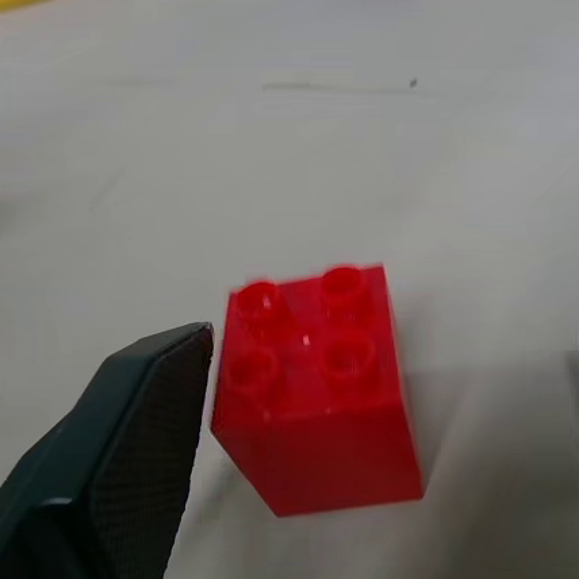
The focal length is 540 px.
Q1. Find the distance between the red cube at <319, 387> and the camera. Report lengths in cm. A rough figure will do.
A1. 9

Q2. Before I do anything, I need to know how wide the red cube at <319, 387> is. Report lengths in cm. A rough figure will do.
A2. 3

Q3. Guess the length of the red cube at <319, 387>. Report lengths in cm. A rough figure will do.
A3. 4

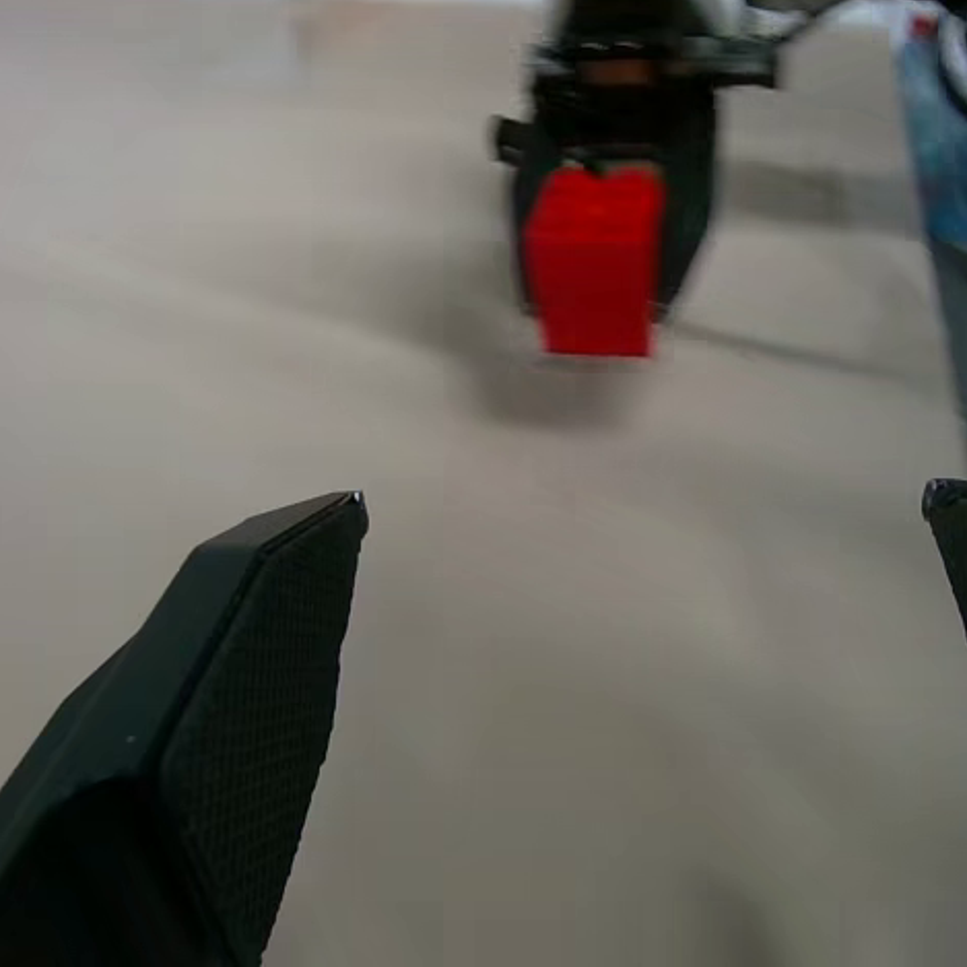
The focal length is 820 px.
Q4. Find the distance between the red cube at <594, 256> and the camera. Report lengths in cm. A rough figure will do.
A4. 19

